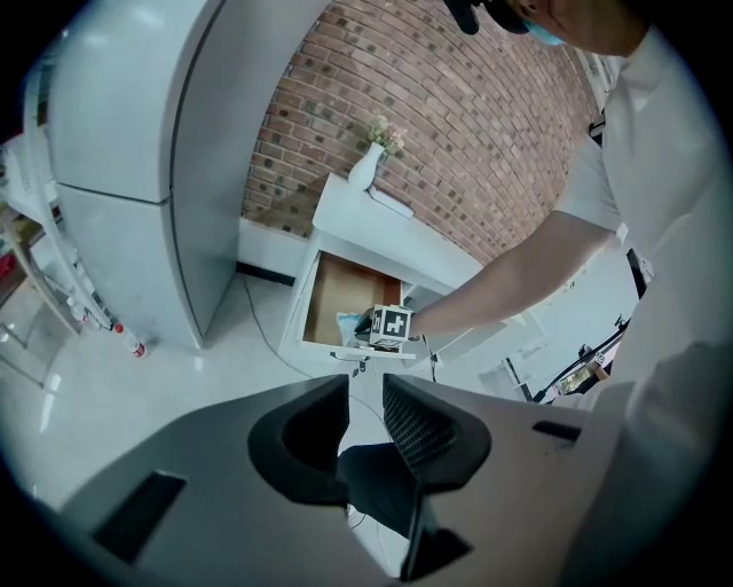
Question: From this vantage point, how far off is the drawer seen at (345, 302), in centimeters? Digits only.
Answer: 55.7

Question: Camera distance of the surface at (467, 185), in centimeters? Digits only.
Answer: 89.5

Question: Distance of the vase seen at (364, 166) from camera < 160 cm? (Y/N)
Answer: Y

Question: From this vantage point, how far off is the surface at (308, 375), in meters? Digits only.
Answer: 0.849

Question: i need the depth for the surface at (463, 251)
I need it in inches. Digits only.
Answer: 47.2

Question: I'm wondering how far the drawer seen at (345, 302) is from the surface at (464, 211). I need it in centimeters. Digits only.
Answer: 104.7

